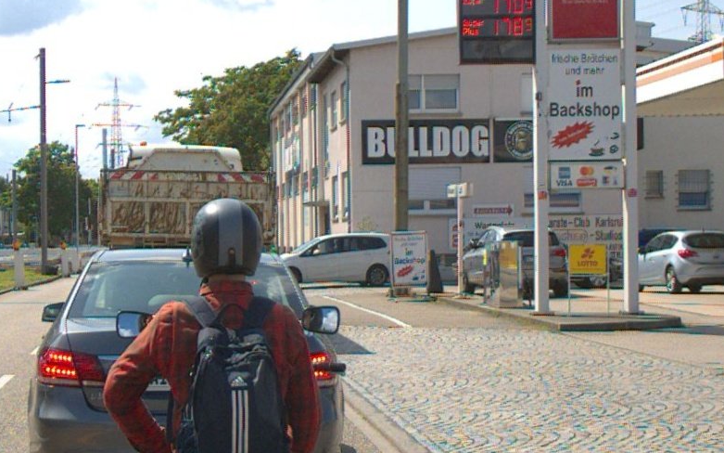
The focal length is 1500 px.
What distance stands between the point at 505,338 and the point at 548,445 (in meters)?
11.0

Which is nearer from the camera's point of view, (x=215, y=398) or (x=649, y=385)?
(x=215, y=398)

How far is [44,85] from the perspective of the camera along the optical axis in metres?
68.8

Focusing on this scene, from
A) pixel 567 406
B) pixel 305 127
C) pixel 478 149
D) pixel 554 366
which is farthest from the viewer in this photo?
pixel 305 127

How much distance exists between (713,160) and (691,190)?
1441 millimetres

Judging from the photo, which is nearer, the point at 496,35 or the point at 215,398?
the point at 215,398

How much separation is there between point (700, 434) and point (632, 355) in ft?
22.9

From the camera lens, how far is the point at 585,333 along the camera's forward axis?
2247 cm

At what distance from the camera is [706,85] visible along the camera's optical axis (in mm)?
31247

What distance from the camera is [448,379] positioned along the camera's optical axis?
16314 mm

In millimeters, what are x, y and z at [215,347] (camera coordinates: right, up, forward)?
(-455, -359, 4637)

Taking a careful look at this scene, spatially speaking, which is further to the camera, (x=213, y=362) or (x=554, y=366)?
(x=554, y=366)

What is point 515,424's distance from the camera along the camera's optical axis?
40.8 ft

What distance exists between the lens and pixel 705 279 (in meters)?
36.7

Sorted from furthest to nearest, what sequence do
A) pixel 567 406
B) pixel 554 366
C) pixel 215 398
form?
1. pixel 554 366
2. pixel 567 406
3. pixel 215 398

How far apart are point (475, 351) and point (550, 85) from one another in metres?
7.79

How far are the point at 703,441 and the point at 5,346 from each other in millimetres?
12653

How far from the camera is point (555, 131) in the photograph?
26.2 meters

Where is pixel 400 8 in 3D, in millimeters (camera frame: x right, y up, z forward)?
(923, 5086, 37133)

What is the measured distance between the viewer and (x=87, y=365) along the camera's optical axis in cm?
789

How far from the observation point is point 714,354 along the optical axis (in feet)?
61.6

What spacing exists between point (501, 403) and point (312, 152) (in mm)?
50444

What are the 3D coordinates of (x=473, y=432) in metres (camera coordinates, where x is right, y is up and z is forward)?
(0.87, -1.55, 11.98)
